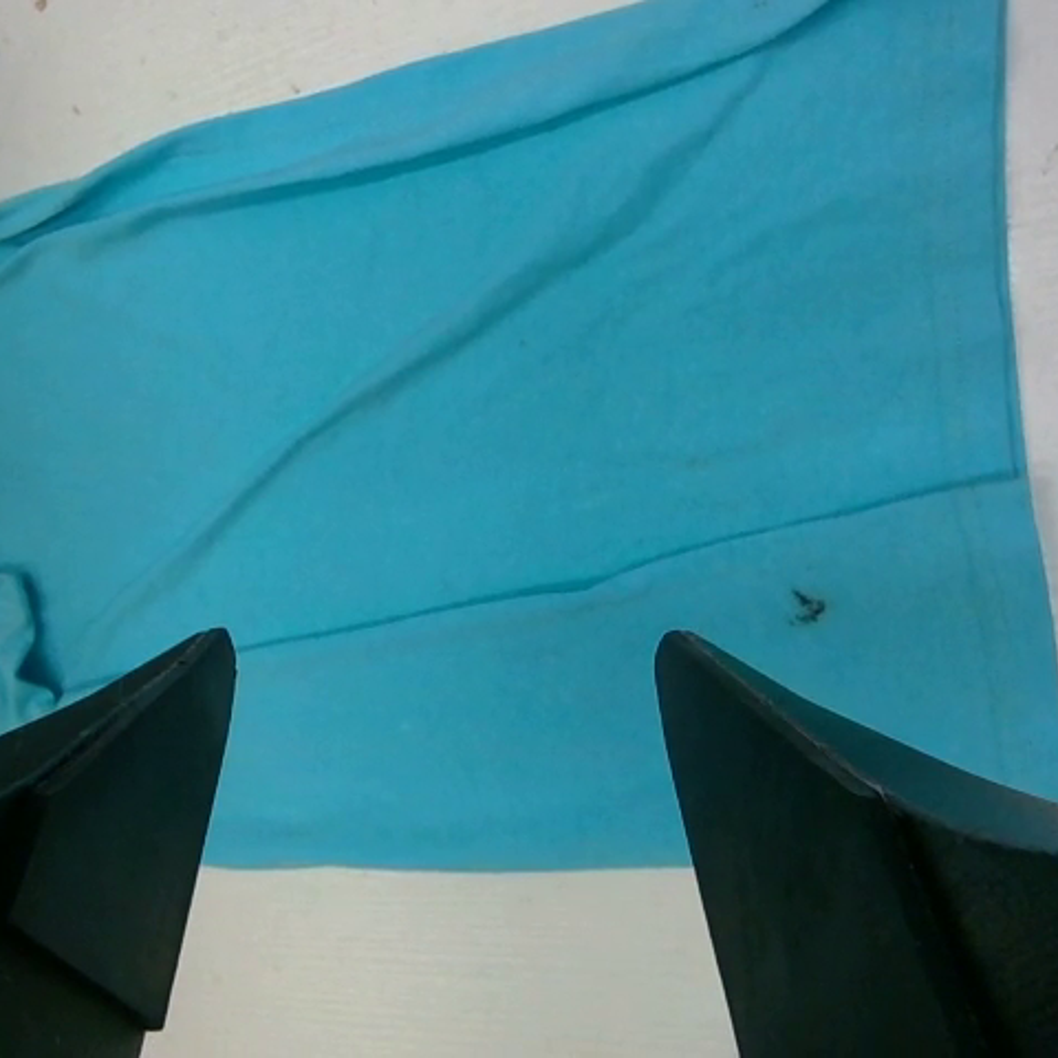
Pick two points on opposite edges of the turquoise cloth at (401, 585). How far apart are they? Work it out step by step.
Physical size ≈ 30.5 cm
Opposite edges: (401, 71), (401, 865)
Size in pixels = 865 - 71 = 794 px
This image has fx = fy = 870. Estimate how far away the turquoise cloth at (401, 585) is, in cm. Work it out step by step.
Distance = focal length * physical size / size in pixels = 870 * 30.5 / 794 = 33.4 cm
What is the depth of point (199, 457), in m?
0.362
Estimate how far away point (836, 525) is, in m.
0.275
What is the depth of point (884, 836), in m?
0.071
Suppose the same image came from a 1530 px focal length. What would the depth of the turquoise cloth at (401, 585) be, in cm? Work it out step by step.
Distance = focal length * physical size / size in pixels = 1530 * 30.5 / 794 = 58.8 cm
